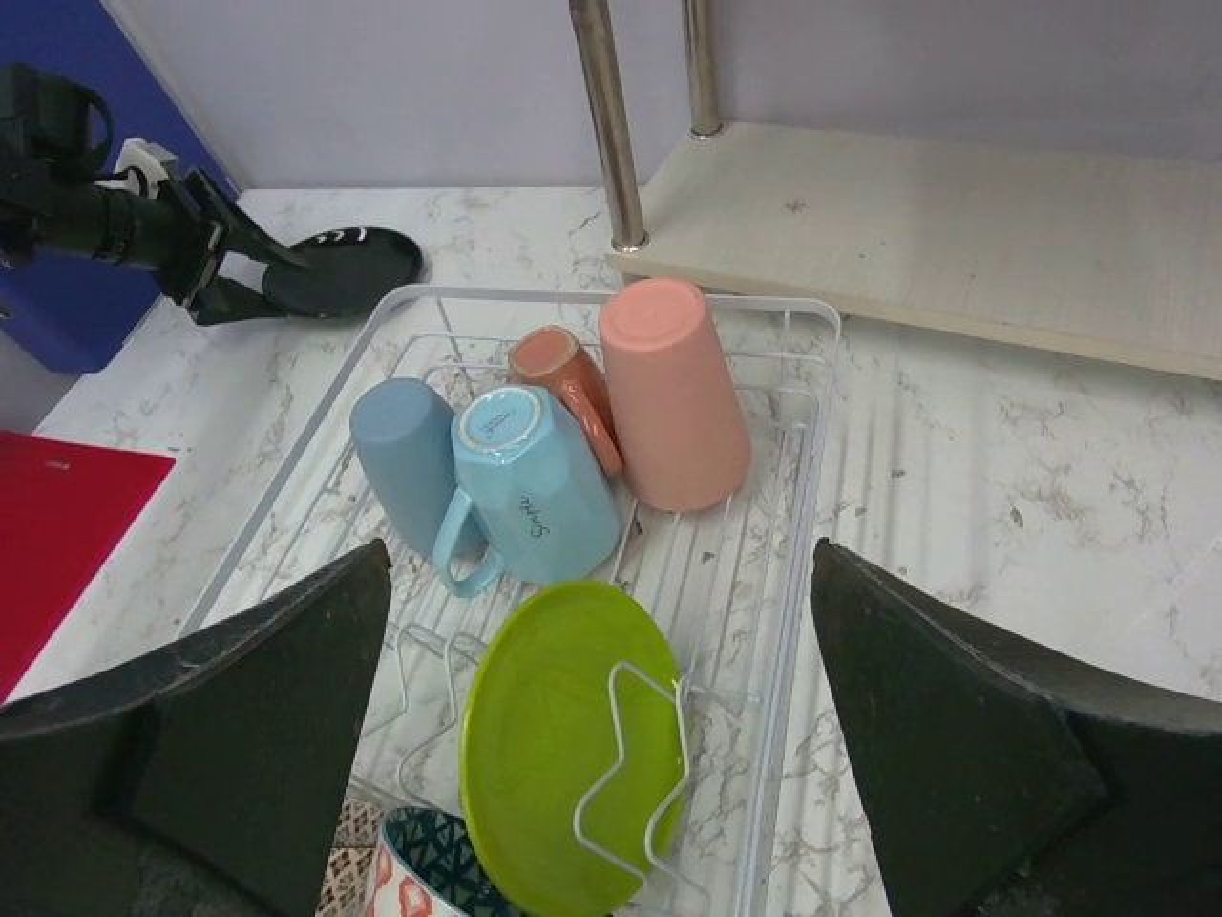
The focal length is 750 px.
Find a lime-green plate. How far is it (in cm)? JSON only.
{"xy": [537, 726], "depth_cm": 33.5}
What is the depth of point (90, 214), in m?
0.537
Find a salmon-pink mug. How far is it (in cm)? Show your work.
Pixel: (680, 425)
Opposite edges: (644, 282), (700, 506)
Span in the image = sqrt((700 - 644)^2 + (506 - 282)^2) = 231 px
Actual span: about 14.3 cm
Distance from the camera = focal length * actual span / span in the image = 750 * 14.3 / 231 = 46.4 cm
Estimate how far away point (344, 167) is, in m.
0.827
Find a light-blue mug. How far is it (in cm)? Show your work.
Pixel: (537, 491)
Opposite edges: (452, 497), (601, 472)
Span in the image = sqrt((601 - 452)^2 + (497 - 472)^2) = 151 px
Actual span: about 8.5 cm
Distance from the camera = focal length * actual span / span in the image = 750 * 8.5 / 151 = 42.2 cm
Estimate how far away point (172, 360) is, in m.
0.710
